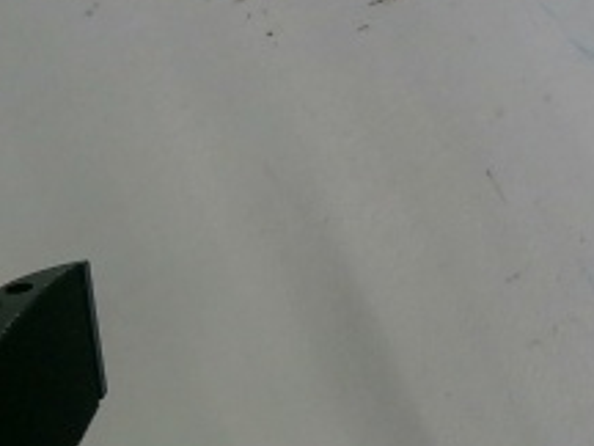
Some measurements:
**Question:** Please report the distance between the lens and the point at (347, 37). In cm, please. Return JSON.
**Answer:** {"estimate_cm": 26.8}

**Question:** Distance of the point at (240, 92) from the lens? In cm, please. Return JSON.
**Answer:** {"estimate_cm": 26.5}

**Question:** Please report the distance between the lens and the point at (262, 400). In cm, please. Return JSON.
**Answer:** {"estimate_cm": 23.9}

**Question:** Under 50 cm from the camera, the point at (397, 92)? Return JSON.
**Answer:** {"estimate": true}

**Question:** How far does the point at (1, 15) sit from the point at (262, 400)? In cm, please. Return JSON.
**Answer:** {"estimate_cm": 21.0}

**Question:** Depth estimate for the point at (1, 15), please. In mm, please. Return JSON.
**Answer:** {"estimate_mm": 279}

